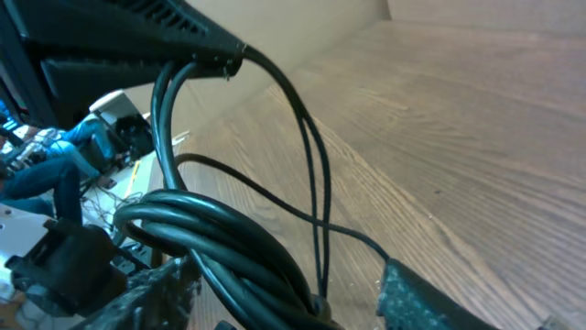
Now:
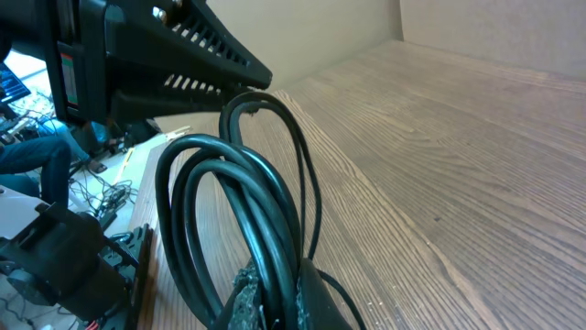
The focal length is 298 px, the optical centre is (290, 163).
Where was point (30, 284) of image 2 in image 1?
[47, 298]
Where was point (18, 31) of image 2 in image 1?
moved
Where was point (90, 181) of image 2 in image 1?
[101, 197]
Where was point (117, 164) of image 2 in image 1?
[126, 178]
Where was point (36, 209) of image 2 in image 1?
[44, 226]
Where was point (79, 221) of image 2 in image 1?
[85, 232]
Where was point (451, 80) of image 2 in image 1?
[442, 53]
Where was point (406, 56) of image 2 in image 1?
[394, 35]
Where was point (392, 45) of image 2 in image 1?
[380, 26]
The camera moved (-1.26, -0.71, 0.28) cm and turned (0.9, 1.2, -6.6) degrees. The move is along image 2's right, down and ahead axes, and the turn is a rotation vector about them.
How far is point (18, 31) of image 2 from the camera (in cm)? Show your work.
In image 1: it moved, so can't triangulate
Estimated depth ~ 12.7 cm
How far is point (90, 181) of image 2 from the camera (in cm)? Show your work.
In image 1: (101, 197)
Lens distortion: small
Without the rotation = (101, 197) rotated by (-0.9, -1.2, 6.6) degrees = (89, 180)
Shift in x = 89 - 90 = -1 px, too small to triangulate
Estimated depth ~ 241.3 cm
